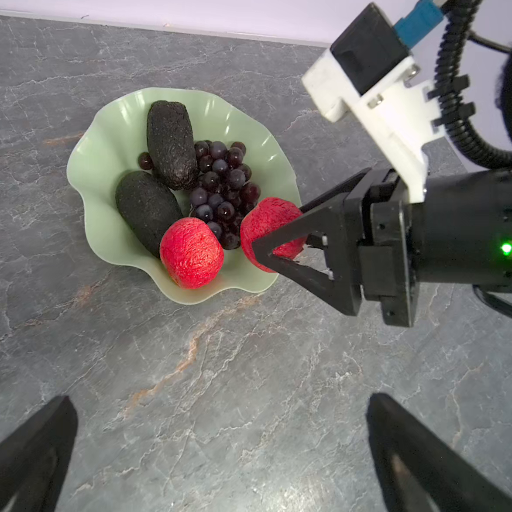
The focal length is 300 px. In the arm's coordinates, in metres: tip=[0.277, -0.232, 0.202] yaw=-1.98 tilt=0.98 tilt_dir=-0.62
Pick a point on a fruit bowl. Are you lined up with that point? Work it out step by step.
Fruit bowl: at (111, 144)
Going straight down, the gripper lands at: (145, 413)
Offset right in the image ≈ -0.060 m
Offset up in the image ≈ 0.221 m
Image right, in the arm's axes = (cos(yaw), sin(yaw)) = (cos(-1.98), sin(-1.98)) = (-0.398, -0.917)
Image up, in the arm's axes = (-sin(yaw), cos(yaw)) = (0.917, -0.398)
Move = offset right * image right + offset up * image up = -0.060 * (-0.398, -0.917) + 0.221 * (0.917, -0.398) = (0.227, -0.033) m
Target = tip + move = (0.277, -0.232) + (0.227, -0.033) = (0.504, -0.265) m
Length of the move = sqrt(0.227^2 + (-0.033)^2) = 0.229 m
Lined up (within 0.02 m)? 0.229 >= 0.02, so no
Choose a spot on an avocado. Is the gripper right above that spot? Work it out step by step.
Avocado: at (146, 204)
Going straight down, the gripper lands at: (145, 413)
Offset right in the image ≈ -0.020 m
Offset up in the image ≈ 0.162 m
Image right, in the arm's axes = (cos(yaw), sin(yaw)) = (cos(-1.98), sin(-1.98)) = (-0.398, -0.917)
Image up, in the arm's axes = (-sin(yaw), cos(yaw)) = (0.917, -0.398)
Move = offset right * image right + offset up * image up = -0.020 * (-0.398, -0.917) + 0.162 * (0.917, -0.398) = (0.157, -0.046) m
Target = tip + move = (0.277, -0.232) + (0.157, -0.046) = (0.434, -0.278) m
Length of the move = sqrt(0.157^2 + (-0.046)^2) = 0.164 m
Lined up (within 0.02 m)? 0.164 >= 0.02, so no
